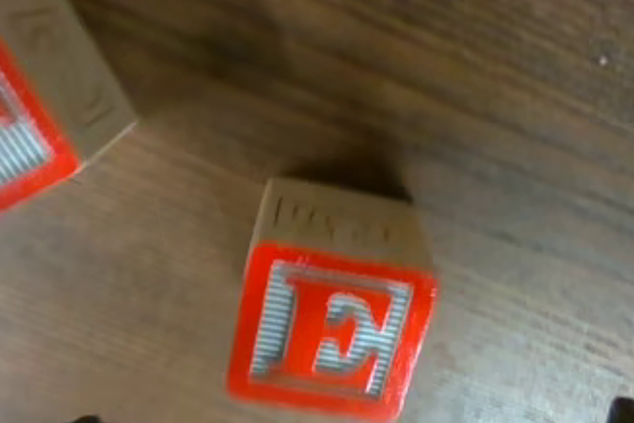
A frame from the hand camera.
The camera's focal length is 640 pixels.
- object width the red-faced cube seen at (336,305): 1.2 inches
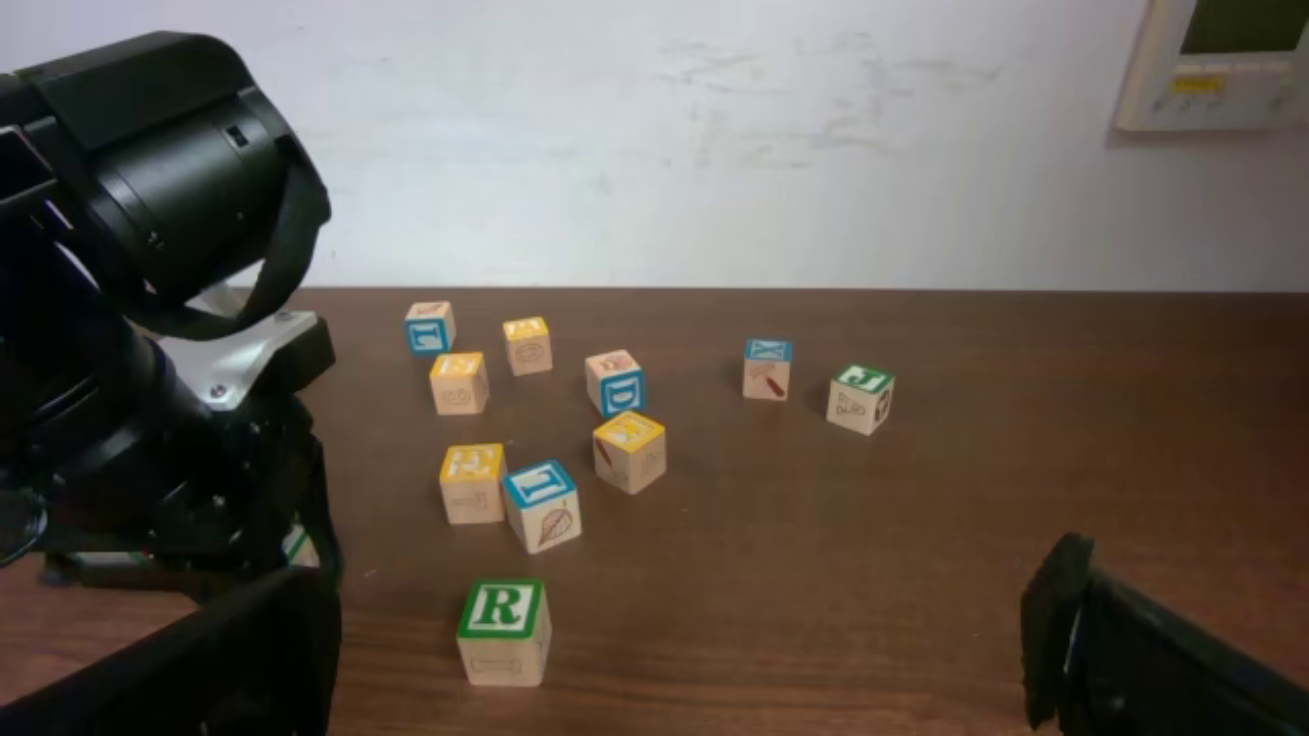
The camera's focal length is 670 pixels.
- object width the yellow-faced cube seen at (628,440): 1.6 inches
